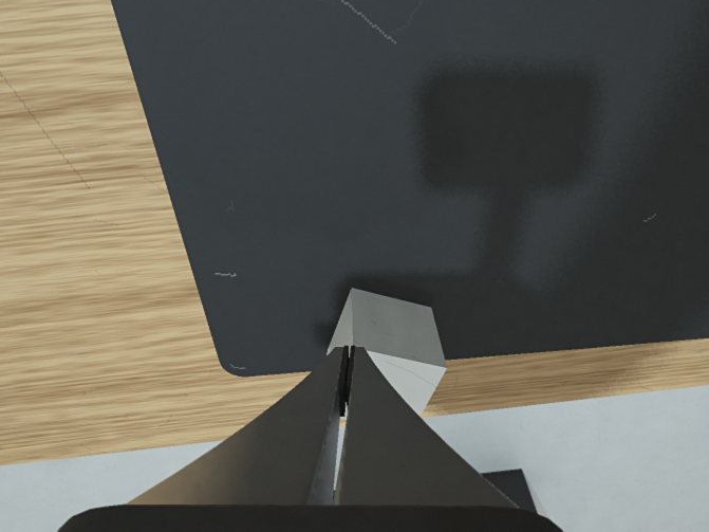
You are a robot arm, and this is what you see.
[INFO] the block at pixel (394,343) offset left or right of the jaws: right: 1.5 centimeters
[INFO] offset from gripper axis to the point at (252,197): left: 3.9 centimeters and up: 3.8 centimeters
[INFO] jaw tips to the block at pixel (394,343) forward along the gripper's pointing direction: 3.1 centimeters
